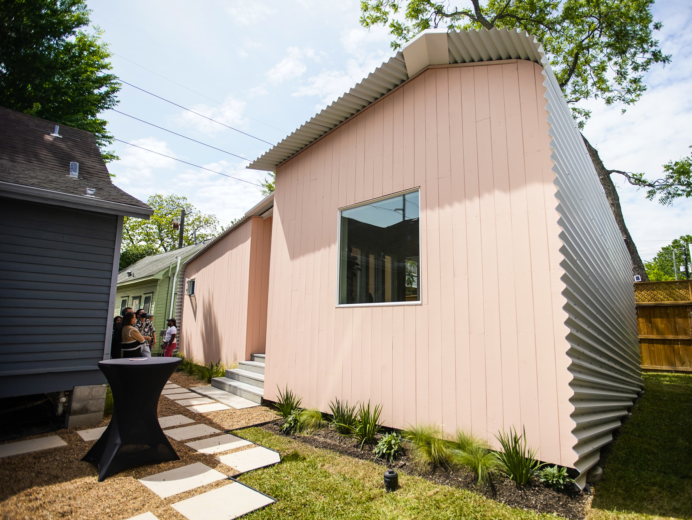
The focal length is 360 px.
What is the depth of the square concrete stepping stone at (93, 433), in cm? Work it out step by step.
Opposite edges: (76, 432), (106, 427)
Physical size ≈ 34.5 cm
Apparent size = sqrt((106 - 76)^2 + (432 - 427)^2) = 30 px
Depth = focal length * physical size / apparent size = 360 * 34.5 / 30 = 414.0 cm
